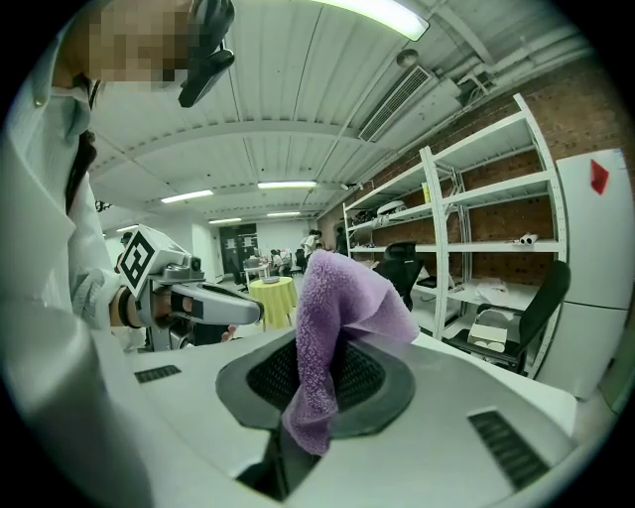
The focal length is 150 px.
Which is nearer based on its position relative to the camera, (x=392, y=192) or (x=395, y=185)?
(x=395, y=185)

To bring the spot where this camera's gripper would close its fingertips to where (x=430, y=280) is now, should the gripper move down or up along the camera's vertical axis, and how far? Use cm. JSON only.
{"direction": "down", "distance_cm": 27.0}

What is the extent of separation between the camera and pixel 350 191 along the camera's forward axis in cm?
395.8

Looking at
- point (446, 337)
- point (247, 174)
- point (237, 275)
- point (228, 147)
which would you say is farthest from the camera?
point (237, 275)

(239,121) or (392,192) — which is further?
(392,192)

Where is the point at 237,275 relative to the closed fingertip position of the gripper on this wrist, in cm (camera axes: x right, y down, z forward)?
(-246.9, 65.2, 406.1)

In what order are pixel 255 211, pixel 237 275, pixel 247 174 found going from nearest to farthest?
pixel 247 174, pixel 237 275, pixel 255 211

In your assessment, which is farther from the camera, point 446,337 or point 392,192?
point 392,192

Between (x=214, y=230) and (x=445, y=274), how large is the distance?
22.916 ft

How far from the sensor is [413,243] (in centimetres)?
112.4

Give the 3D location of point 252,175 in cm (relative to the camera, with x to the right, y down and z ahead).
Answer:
(-152.5, -175.3, 302.1)

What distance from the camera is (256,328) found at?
6.864 ft

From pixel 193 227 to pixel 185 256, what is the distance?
5731 mm

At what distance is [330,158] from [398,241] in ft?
6.95

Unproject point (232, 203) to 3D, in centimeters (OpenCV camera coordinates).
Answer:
(-288.8, -160.4, 444.4)

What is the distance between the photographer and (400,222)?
93.08 inches

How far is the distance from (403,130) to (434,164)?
36.13 inches

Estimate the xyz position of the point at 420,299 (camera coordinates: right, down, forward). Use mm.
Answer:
(1557, 730, 2005)

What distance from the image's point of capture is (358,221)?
107.50 inches

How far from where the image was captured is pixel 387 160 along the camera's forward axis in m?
2.30

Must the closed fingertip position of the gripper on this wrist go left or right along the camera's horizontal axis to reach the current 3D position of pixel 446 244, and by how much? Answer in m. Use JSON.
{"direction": "right", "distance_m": 1.163}

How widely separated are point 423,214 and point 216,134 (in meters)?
3.02

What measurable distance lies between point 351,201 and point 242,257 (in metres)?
4.52

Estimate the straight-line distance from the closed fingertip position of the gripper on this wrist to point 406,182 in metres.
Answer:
2.13

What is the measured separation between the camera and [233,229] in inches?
213.04

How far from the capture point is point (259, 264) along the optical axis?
13.174ft

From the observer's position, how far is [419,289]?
57.26 inches
